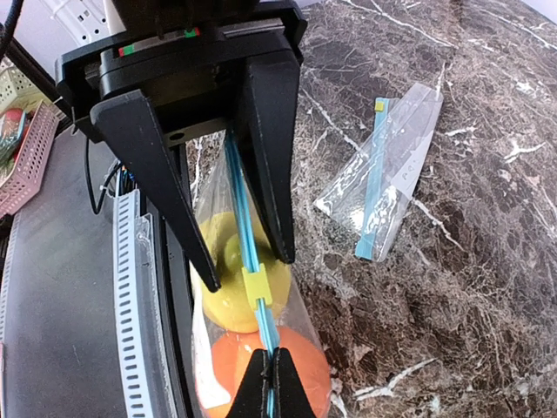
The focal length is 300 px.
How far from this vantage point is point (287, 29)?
0.111 metres

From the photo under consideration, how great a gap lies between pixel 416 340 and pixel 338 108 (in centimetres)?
27.0

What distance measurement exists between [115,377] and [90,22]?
1.413 ft

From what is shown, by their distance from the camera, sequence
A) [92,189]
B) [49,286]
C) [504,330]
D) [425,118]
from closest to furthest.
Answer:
[504,330] → [425,118] → [49,286] → [92,189]

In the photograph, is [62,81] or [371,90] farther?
[371,90]

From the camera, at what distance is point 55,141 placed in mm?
601

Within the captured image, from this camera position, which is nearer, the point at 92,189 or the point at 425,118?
the point at 425,118

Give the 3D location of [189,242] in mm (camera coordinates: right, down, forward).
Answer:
(-28, 11, 102)

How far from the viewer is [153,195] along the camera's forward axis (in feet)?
0.311

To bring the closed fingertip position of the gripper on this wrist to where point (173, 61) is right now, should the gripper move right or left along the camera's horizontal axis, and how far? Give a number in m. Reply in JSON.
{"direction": "left", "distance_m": 0.033}

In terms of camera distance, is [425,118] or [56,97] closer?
[425,118]

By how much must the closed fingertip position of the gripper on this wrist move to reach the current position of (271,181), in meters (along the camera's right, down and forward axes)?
(0.000, -0.062, 0.013)

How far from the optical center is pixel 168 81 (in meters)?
0.093

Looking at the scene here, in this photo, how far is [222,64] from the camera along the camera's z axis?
0.095 meters

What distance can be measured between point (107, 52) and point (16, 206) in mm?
672

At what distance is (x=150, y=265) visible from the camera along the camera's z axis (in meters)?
0.322

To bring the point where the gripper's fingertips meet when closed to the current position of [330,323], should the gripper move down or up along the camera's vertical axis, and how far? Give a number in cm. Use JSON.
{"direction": "down", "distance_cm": 4.4}

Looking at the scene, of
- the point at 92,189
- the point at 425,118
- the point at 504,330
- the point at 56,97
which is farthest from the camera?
the point at 56,97

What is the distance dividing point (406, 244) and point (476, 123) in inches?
6.81

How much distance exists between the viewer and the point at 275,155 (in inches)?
4.13

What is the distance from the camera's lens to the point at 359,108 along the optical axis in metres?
0.334

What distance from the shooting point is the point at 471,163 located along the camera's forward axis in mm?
255

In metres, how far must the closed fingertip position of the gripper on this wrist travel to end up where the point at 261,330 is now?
0.013

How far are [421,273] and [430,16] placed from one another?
43.4 cm

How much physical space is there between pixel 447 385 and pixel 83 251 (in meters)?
0.464

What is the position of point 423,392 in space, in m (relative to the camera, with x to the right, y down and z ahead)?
(0.121, 0.144, 0.184)

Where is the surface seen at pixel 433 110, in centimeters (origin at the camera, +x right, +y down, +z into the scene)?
(18.2, -11.1, 28.6)
